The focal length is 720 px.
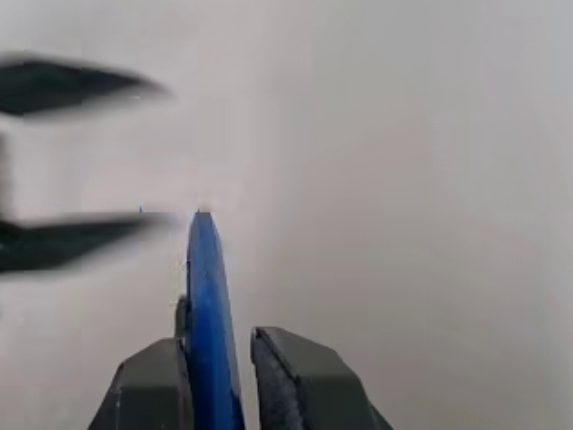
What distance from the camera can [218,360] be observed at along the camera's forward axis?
0.081 metres

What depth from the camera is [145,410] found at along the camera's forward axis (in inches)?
2.72

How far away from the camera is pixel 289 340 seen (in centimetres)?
8.7

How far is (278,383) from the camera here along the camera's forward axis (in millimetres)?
77

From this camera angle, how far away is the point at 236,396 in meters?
0.078

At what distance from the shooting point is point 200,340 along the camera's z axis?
87 millimetres

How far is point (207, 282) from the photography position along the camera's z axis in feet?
0.336

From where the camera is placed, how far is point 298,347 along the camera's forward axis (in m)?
0.084
